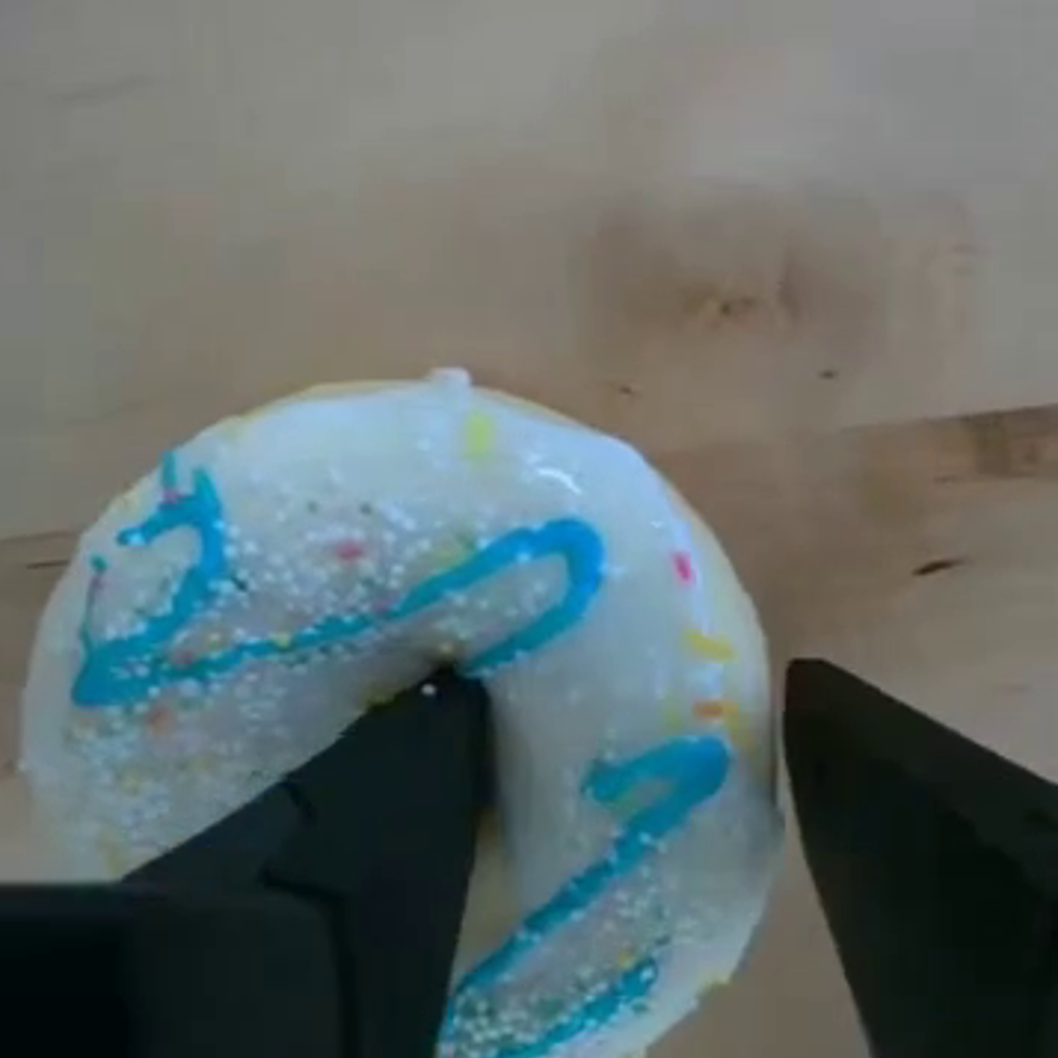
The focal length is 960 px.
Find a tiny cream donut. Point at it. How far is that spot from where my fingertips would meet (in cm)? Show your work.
Where the fingertips would meet: at (644, 710), depth ≈ 11.0 cm
Tiny cream donut: at (386, 531), depth ≈ 8.4 cm
Forward = object depth - fingertip depth = 8.4 - 11.0 = -2.6 cm
Right of the fingertips ≈ -2.5 cm
Down from the fingertips ≈ -2.0 cm
Straight-line distance = sqrt(forward^2 + right^2 + down^2) = sqrt((-2.6)^2 + (-2.5)^2 + (-2.0)^2) = 4.1 cm
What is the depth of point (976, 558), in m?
0.11
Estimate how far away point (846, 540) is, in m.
0.11
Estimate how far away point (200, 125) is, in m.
0.11
